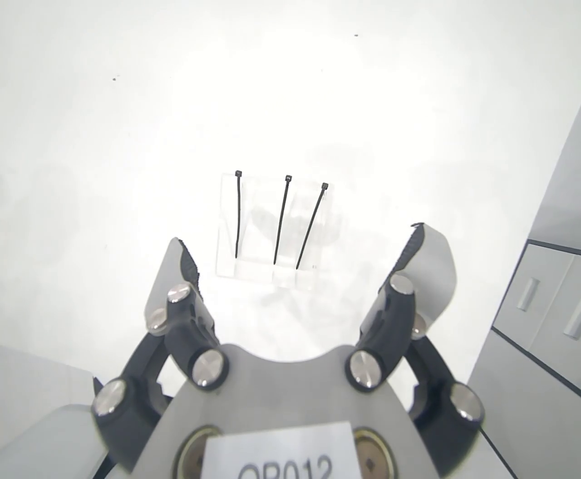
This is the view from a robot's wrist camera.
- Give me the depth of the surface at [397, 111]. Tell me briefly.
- Roughly 7 inches from the viewpoint.
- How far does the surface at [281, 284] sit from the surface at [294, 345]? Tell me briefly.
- Approximately 3 inches.
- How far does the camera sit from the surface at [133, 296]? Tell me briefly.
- The surface at [133, 296] sits about 10 inches away.
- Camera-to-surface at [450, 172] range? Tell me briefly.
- That's 8 inches.
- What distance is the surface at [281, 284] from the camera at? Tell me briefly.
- It's roughly 9 inches from the lens.
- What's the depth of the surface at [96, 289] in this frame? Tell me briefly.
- The surface at [96, 289] sits about 10 inches away.
